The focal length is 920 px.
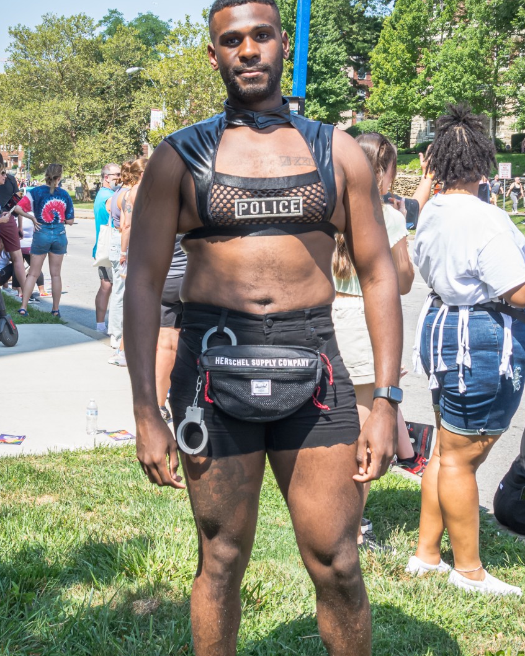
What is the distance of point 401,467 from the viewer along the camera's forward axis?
597cm

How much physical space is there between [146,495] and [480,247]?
2.37 meters

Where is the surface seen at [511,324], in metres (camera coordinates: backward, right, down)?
(-4.06, 1.10, -0.01)

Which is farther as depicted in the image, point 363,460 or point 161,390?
point 161,390

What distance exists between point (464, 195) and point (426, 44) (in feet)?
176

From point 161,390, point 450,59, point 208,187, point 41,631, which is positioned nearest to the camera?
point 208,187

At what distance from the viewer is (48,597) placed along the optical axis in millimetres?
3793

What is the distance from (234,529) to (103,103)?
2555 inches

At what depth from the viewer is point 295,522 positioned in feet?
8.68

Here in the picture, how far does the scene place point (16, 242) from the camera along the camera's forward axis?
12.8m

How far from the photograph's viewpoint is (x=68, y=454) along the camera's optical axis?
6.07 metres

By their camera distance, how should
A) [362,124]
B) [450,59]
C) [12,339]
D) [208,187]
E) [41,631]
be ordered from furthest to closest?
1. [362,124]
2. [450,59]
3. [12,339]
4. [41,631]
5. [208,187]

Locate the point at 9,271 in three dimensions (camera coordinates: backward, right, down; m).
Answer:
(-14.23, -3.91, -0.87)

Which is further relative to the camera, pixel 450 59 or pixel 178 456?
pixel 450 59

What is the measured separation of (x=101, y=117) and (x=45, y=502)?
62596mm

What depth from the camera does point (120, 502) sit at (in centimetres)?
507

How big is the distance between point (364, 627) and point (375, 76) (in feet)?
191

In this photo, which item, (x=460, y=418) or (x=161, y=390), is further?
(x=161, y=390)

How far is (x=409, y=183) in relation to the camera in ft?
144

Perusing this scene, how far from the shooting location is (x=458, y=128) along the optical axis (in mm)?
4216

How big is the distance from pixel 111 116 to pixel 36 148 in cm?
581

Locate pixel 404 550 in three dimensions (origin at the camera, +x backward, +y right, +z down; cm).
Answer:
(-452, 71, 111)

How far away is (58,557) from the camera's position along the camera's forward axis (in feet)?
13.6
